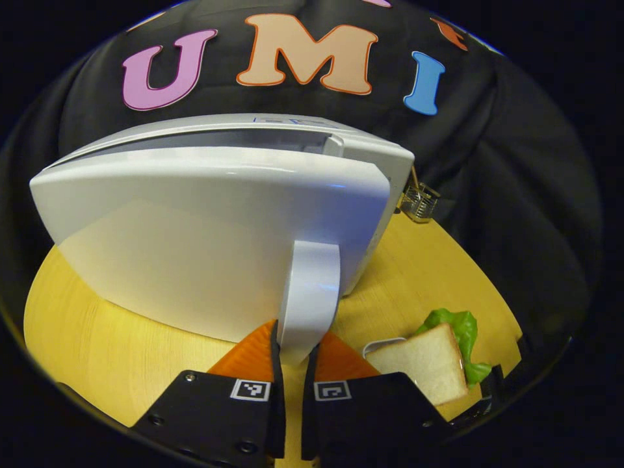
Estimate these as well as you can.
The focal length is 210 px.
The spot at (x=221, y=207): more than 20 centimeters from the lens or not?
nope
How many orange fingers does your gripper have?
Two orange fingers.
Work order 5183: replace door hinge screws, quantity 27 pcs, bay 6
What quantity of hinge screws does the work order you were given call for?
The work order calls for 27 pcs of door hinge screws.
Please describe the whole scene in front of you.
My gripper, with its orange fingers, is at the handle of a white box-like appliance whose door is slightly open. It stands on a light wooden table, with bread and a green leaf to the right and a small metal container further back. Behind it is a dark cloth with colourful letters on it.
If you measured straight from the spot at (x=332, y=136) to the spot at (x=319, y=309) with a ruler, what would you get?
15.4 centimeters
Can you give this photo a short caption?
A robot gripper holds the handle of a white appliance door on a wooden table.
